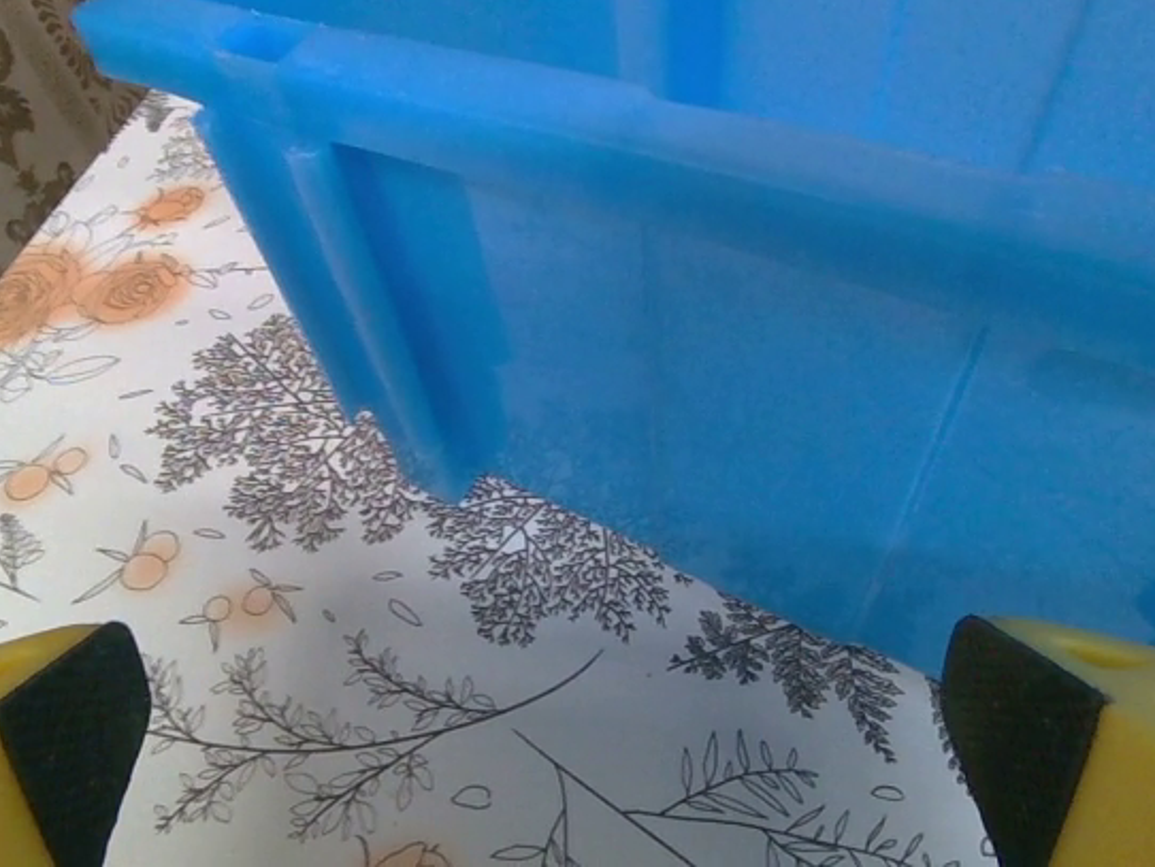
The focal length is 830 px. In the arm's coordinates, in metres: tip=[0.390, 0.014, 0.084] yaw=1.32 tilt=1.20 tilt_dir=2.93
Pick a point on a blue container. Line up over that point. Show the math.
Blue container: at (725, 194)
Spot straight below the gripper: (589, 819)
Offset right in the picture ≈ 0.023 m
Offset up in the picture ≈ 0.027 m
Picture right, in the arm's axes = (cos(yaw), sin(yaw)) = (cos(1.32), sin(1.32)) = (0.248, 0.969)
Picture up, in the arm's axes = (-sin(yaw), cos(yaw)) = (-0.969, 0.248)
Move = offset right · picture right + offset up · picture up = 0.023 · (0.248, 0.969) + 0.027 · (-0.969, 0.248) = (-0.020, 0.029) m
New position = tip + move = (0.390, 0.014) + (-0.020, 0.029) = (0.370, 0.043) m
Length of the move = √((-0.020)² + 0.029²) = 0.035 m
Lined up before the move (within 0.02 m)? 0.035 ≥ 0.02, so no
